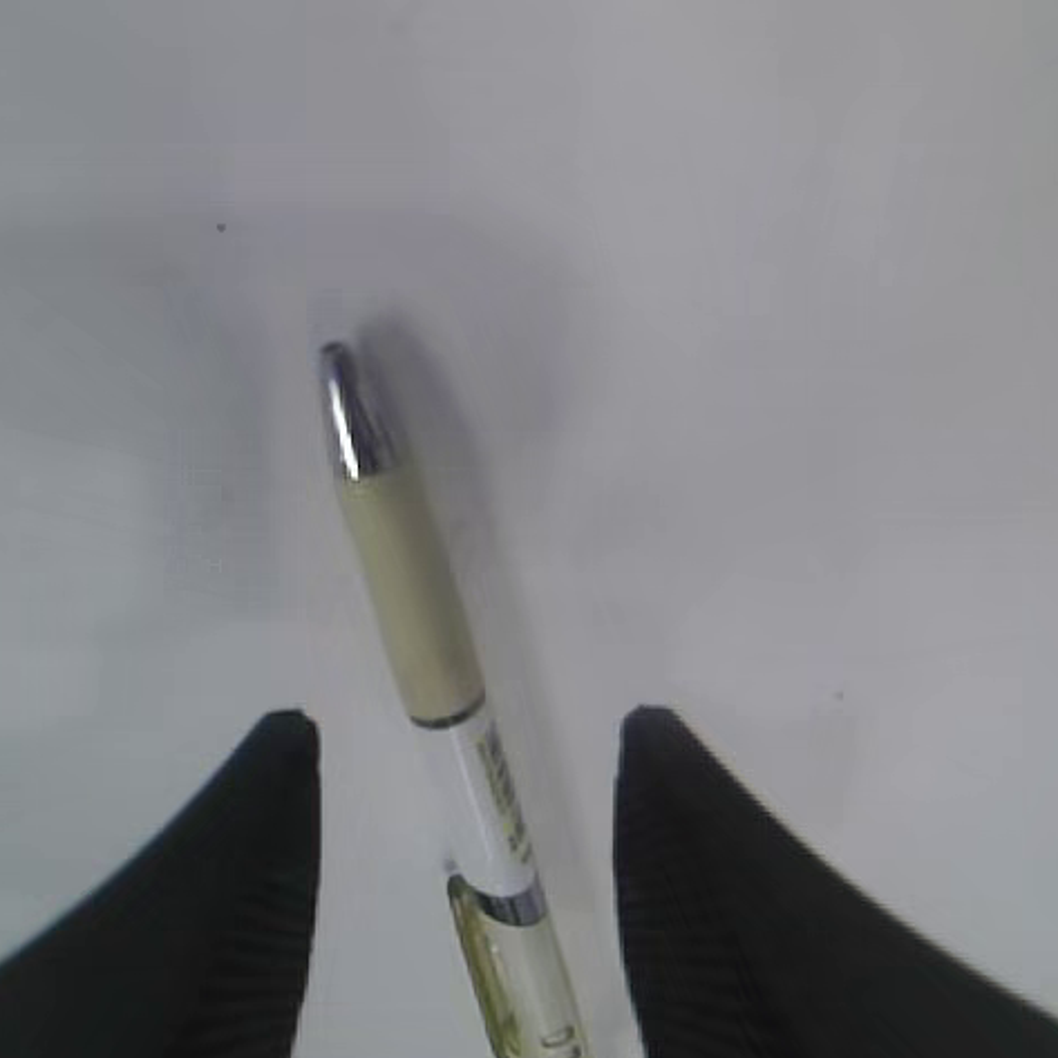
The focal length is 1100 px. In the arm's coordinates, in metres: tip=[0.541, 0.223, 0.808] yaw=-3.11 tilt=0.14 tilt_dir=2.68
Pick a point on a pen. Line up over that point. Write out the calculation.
Pen: pixel (426, 669)
Where the gripper would land: (439, 635)
Offset right in the image ≈ -0.002 m
Offset up in the image ≈ -0.005 m
Image right, in the arm's axes = (cos(yaw), sin(yaw)) = (cos(-3.11), sin(-3.11)) = (-1.000, -0.032)
Image up, in the arm's axes = (-sin(yaw), cos(yaw)) = (0.032, -1.000)
Move = offset right · image right + offset up · image up = -0.002 · (-1.000, -0.032) + (-0.005) · (0.032, -1.000) = (0.002, 0.005) m
Target = tip + move = (0.541, 0.223) + (0.002, 0.005) = (0.543, 0.228) m
Distance to move = √(0.002² + 0.005²) = 0.005 m
Lined up to begin with (within 0.02 m)? 0.005 < 0.02, so yes
